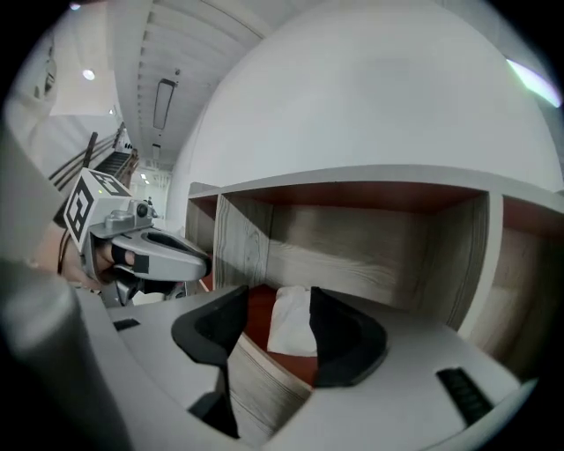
Please determine how far apart the pack @ [291, 325] and the spot at pixel [283, 186] are. If it isn't there, say "skip". -> 16.2 cm
Let me know the depth of the spot at pixel [237, 217]. -> 24.9 cm
Let me know the depth of the spot at pixel [208, 164]. -> 72.6 cm
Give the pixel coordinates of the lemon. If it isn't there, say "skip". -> skip
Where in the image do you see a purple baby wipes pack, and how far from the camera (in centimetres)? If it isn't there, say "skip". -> skip
